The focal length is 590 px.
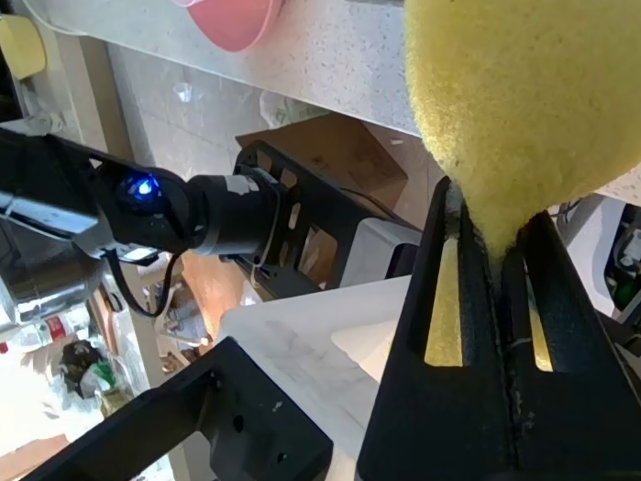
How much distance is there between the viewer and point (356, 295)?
1.375ft

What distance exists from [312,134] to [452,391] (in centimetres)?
171.1

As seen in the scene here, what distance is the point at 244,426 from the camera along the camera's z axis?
0.297 m

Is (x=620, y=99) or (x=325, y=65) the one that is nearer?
(x=620, y=99)

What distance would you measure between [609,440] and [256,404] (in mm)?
242

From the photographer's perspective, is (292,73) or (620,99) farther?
(292,73)

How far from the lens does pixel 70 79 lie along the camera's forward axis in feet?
3.854

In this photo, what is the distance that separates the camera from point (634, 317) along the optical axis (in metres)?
0.916

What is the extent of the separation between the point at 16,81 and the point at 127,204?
0.964 m

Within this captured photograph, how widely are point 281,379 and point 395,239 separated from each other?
0.884ft

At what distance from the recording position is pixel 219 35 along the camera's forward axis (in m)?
0.600

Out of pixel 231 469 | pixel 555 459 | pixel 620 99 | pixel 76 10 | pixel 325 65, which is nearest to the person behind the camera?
pixel 555 459

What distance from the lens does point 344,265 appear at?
603mm

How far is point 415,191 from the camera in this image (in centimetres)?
181.8

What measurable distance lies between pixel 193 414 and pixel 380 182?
148.5 cm

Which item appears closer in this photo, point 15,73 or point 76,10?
point 76,10

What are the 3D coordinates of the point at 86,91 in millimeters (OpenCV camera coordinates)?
(-433, -284, 1200)

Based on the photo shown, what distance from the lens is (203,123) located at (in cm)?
281.5

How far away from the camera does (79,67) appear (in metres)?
1.170

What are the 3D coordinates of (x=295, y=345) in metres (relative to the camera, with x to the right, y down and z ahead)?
(-0.012, 0.057, 0.338)

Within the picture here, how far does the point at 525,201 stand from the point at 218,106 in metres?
2.659

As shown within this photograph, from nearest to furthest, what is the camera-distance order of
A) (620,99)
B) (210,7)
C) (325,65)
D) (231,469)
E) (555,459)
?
1. (555,459)
2. (620,99)
3. (231,469)
4. (325,65)
5. (210,7)

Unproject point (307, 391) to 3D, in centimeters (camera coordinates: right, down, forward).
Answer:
(-0.5, 7.4, 30.2)
